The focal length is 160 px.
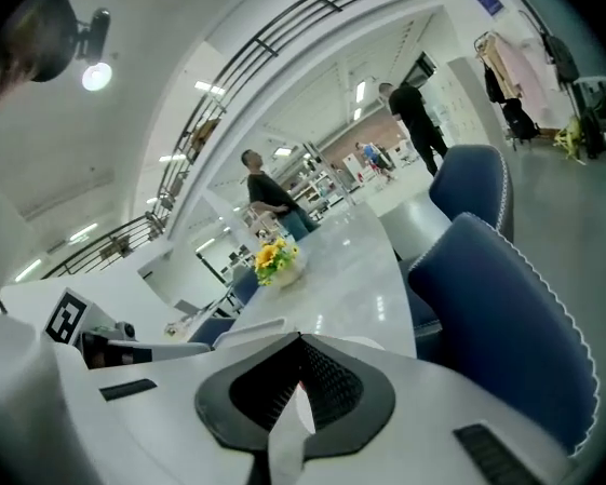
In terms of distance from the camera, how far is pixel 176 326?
109.4 centimetres

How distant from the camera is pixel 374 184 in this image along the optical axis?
4736mm

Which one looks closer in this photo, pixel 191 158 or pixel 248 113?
pixel 248 113

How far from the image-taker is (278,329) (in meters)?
0.39

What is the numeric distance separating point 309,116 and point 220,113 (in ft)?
7.20

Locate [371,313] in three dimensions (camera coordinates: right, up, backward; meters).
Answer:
(0.125, -0.128, -0.268)

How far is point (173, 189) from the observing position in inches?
136.25

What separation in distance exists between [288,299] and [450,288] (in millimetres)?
444

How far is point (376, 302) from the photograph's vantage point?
281mm

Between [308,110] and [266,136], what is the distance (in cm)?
123.2

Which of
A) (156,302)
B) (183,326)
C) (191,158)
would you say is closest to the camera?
(183,326)

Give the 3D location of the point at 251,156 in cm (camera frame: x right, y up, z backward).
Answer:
(-55.1, 93.6, -161.6)

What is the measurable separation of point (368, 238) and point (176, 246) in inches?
215.49

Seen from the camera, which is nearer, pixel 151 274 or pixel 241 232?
pixel 241 232

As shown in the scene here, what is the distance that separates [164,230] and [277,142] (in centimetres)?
407.3

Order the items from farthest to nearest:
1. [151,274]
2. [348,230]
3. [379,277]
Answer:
[151,274] → [348,230] → [379,277]

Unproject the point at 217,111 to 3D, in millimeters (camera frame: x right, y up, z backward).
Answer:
(-1605, 2537, -2479)

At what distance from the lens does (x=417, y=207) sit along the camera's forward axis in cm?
211.4

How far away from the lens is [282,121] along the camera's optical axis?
3.18 metres

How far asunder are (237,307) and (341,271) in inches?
79.39

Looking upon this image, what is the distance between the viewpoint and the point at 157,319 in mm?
1956

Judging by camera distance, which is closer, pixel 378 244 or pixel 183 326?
pixel 378 244

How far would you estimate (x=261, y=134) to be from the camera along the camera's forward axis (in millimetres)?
2980
